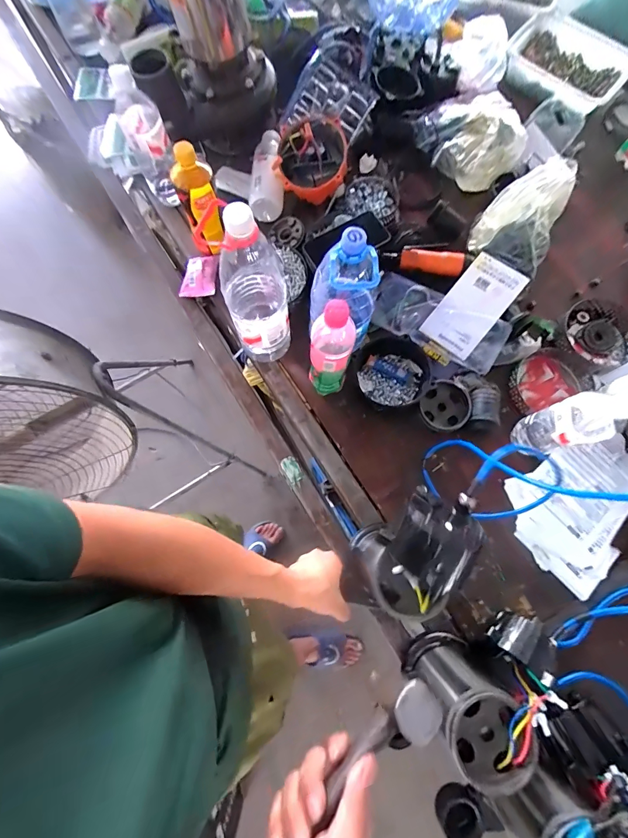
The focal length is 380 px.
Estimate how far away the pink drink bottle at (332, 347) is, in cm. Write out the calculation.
Edges: (333, 299), (332, 394)
True span ≈ 14.3 cm
Span in pixels = √((333 - 332)² + (394 - 299)²) = 95 px
Distance from the camera = focal length × true span / span in pixels = 380 × 14.3 / 95 = 57.2 cm
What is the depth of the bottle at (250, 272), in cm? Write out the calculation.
Edges: (230, 203), (278, 360)
True span ≈ 24.1 cm
Span in pixels = √((278 - 230)² + (360 - 203)²) = 164 px
Distance from the camera = focal length × true span / span in pixels = 380 × 24.1 / 164 = 55.8 cm
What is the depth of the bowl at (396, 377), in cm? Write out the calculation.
Edges: (355, 372), (430, 372)
True span ≈ 12.8 cm
Span in pixels = 430 - 355 = 75 px
Distance from the camera = focal length × true span / span in pixels = 380 × 12.8 / 75 = 64.9 cm
